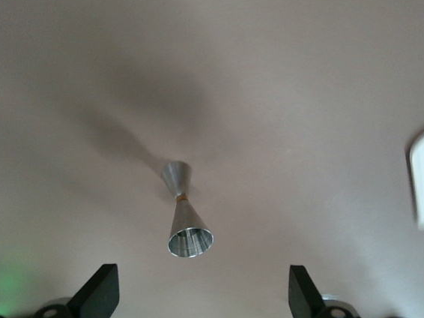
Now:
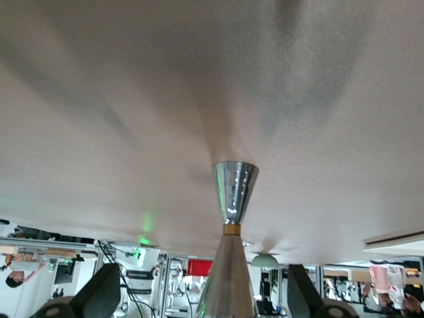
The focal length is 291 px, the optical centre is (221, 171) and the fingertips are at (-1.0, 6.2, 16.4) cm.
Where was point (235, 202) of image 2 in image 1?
[181, 182]
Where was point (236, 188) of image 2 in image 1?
[179, 173]
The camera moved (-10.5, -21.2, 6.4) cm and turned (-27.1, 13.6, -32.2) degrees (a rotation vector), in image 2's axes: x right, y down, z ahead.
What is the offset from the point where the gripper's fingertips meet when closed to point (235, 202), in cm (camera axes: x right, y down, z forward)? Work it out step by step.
Same point in image 1: (181, 182)
Lens distortion: small
With the camera's turn undone = (181, 182) rotated by (27.1, -13.6, 32.2) degrees = (143, -12)
Shift in y = -12 − 202 = -214 px
Pixels from centre = -12 − 171 = -183 px
Depth = (focal length × move down − pixels from centre × move ahead) / shift = (291 × (-21.2) − (-183) × 6.4) / (-214) = (-6169.2 − (-1171.2)) / (-214) = -4998 / (-214) = 23.4 cm
Right of the camera = (x − centre x) × depth / focal length = (235 − 221) × 23.4 / 291 = 1.1 cm
Down from the camera = (y − centre y) × depth / focal length = (202 − 171) × 23.4 / 291 = 2.5 cm
Offset = (right, down, depth) − fingertips = (1.1, 2.5, 23.4) − (-1.0, 6.2, 16.4) = (2.1, -3.7, 7.0) cm
Would closing now pinch that exact spot? no
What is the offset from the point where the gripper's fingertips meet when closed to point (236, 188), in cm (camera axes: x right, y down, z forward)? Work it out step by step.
Same point in image 1: (179, 173)
Lens distortion: small
With the camera's turn undone = (179, 173) rotated by (27.1, -13.6, 32.2) degrees = (146, -25)
Shift in y = -25 − 188 = -213 px
Pixels from centre = -25 − 171 = -196 px
Depth = (focal length × move down − pixels from centre × move ahead) / shift = (291 × (-21.2) − (-196) × 6.4) / (-213) = (-6169.2 − (-1254.4)) / (-213) = -4914.8 / (-213) = 23.1 cm
Right of the camera = (x − centre x) × depth / focal length = (236 − 221) × 23.1 / 291 = 1.2 cm
Down from the camera = (y − centre y) × depth / focal length = (188 − 171) × 23.1 / 291 = 1.3 cm
Offset = (right, down, depth) − fingertips = (1.2, 1.3, 23.1) − (-1.0, 6.2, 16.4) = (2.2, -4.9, 6.7) cm
Would closing now pinch that exact spot? no
